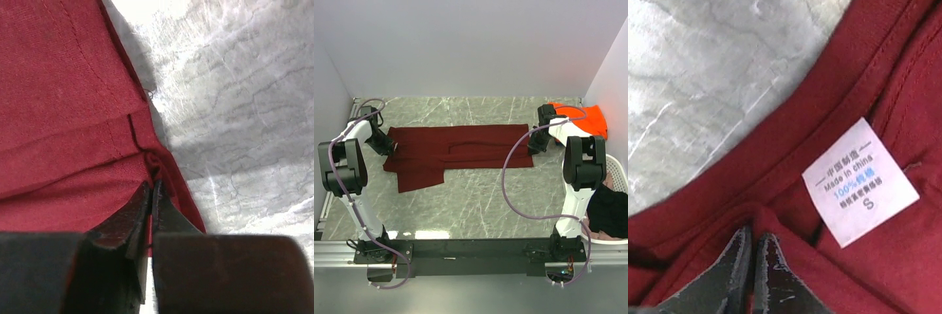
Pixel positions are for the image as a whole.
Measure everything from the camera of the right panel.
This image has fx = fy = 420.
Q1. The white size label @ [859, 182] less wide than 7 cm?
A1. Yes

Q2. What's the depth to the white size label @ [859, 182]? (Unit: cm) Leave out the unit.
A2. 14.0

